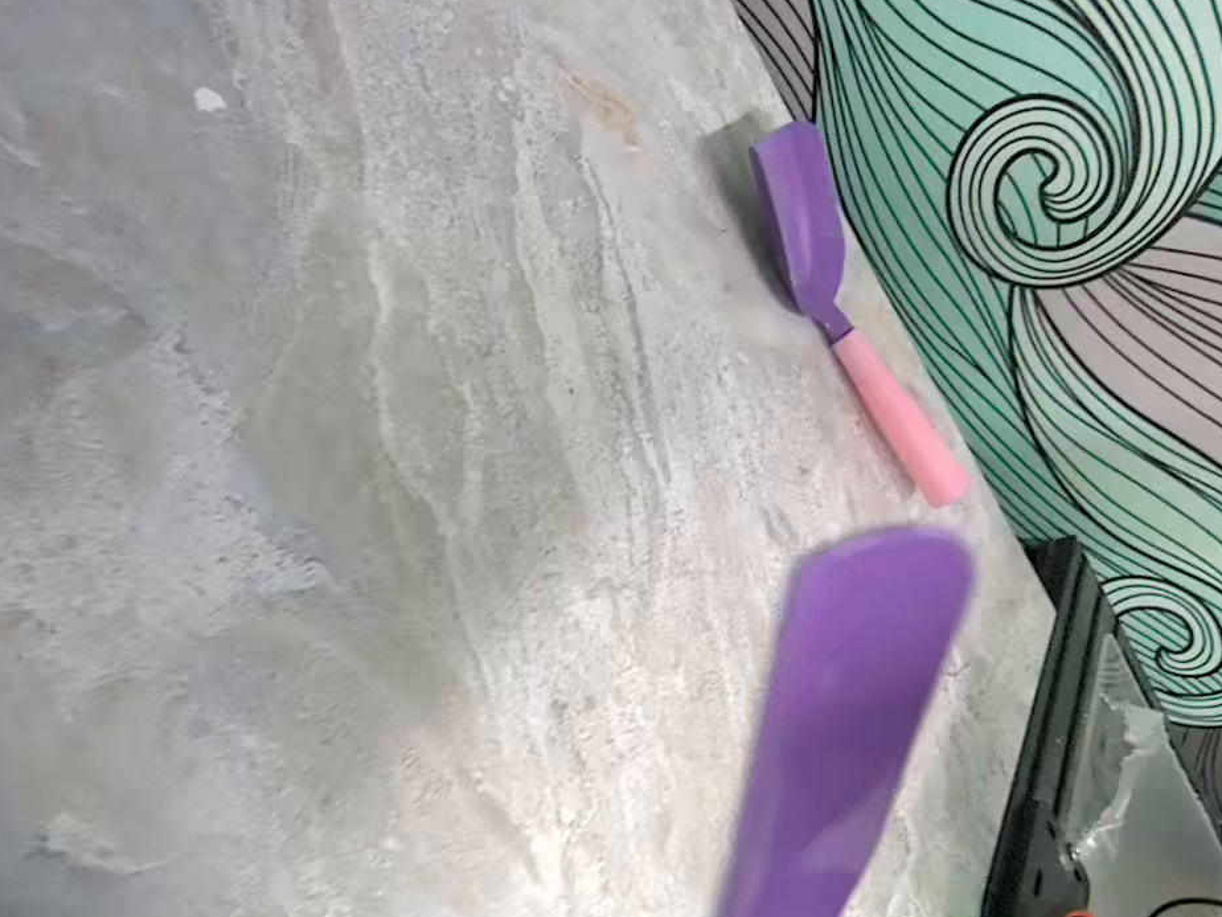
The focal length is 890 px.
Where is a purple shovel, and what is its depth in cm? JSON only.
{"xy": [796, 175], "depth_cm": 43.7}
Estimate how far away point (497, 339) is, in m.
0.315
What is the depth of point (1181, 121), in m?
0.486
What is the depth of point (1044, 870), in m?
0.465
